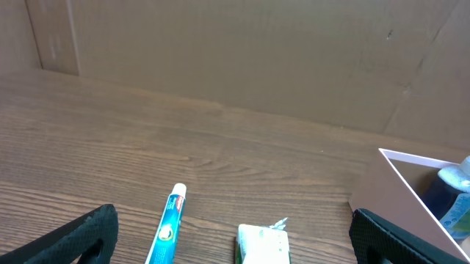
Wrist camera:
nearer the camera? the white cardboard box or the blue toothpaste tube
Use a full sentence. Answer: When the white cardboard box and the blue toothpaste tube are compared by distance to the camera, the closer is the blue toothpaste tube.
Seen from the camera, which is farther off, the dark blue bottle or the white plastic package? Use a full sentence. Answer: Between the dark blue bottle and the white plastic package, the greater distance from the camera belongs to the dark blue bottle.
